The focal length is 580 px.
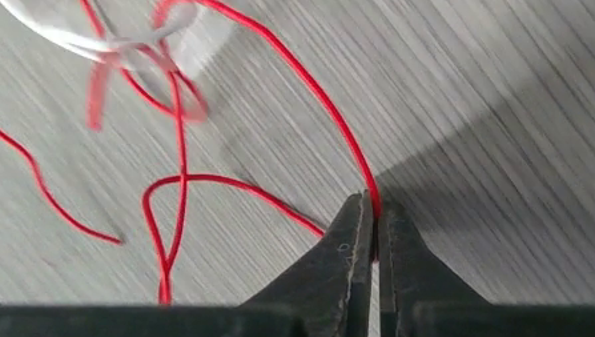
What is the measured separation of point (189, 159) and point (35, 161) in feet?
0.269

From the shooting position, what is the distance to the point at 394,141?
0.461ft

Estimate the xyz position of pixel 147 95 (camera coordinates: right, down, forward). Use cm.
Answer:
(-4.5, -2.2, 18.3)

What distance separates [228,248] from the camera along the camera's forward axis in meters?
0.196

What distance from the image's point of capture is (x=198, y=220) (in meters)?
0.197

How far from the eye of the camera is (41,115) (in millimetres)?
218

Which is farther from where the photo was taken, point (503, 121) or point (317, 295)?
point (503, 121)

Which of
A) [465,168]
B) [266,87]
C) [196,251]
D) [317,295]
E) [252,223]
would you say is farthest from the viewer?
[196,251]

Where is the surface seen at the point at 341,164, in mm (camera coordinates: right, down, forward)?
(12, -1, 153)

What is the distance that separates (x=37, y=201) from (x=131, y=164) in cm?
6.7

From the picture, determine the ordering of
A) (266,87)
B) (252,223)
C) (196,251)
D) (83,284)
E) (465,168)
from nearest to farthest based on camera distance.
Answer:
(465,168) → (266,87) → (252,223) → (196,251) → (83,284)

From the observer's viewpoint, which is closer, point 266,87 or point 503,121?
point 503,121

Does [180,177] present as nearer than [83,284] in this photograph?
Yes

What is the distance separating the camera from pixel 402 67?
13.0cm

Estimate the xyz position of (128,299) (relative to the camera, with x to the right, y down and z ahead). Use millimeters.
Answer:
(-66, 52, 246)

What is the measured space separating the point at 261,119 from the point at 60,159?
3.90 inches

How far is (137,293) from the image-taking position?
24.0cm

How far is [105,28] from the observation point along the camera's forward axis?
17.9cm

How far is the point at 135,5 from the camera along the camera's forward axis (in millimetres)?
168

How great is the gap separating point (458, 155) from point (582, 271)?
0.040m

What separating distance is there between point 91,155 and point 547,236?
6.14 inches

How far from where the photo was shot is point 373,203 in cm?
14.4

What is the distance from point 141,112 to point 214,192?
1.33 inches
